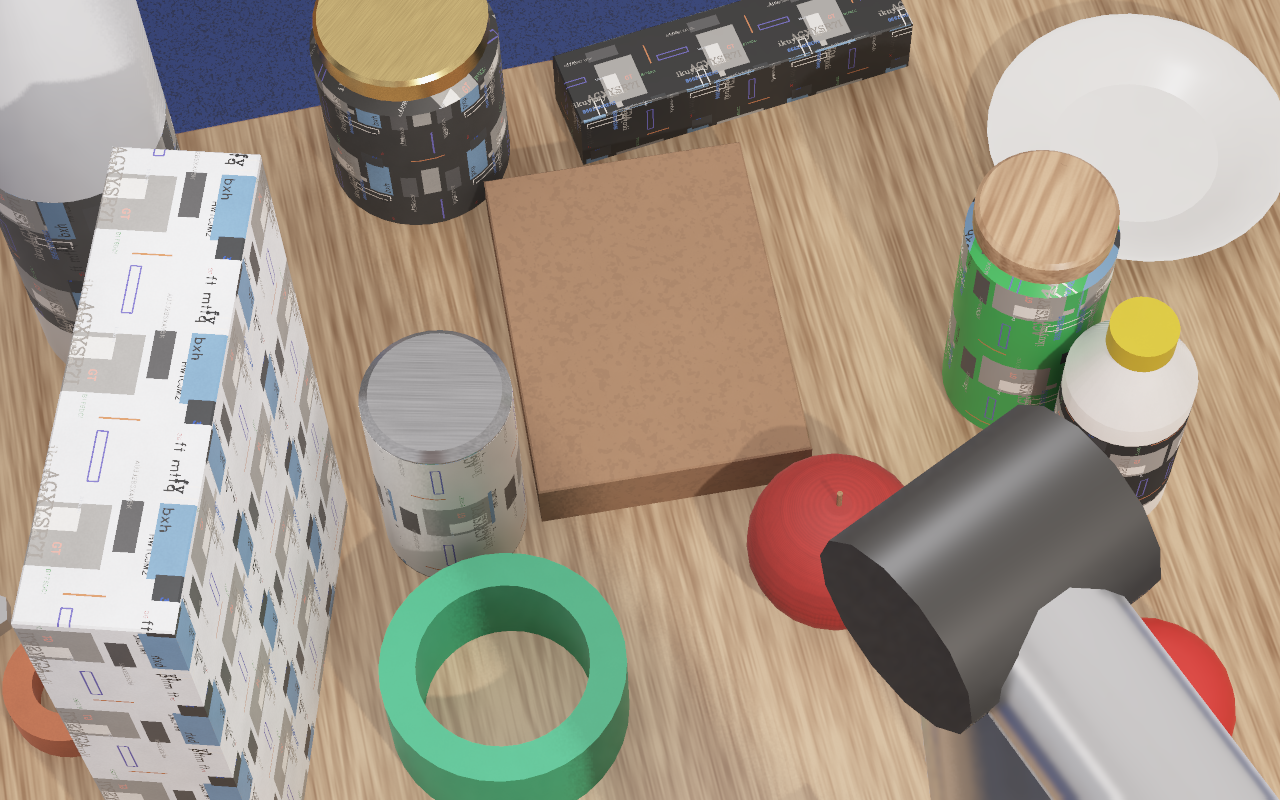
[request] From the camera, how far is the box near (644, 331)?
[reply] 1.26 m
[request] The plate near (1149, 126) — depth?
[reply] 1.35 m
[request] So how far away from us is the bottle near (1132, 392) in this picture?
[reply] 1.15 m
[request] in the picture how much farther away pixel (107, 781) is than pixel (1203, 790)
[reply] 0.42 m
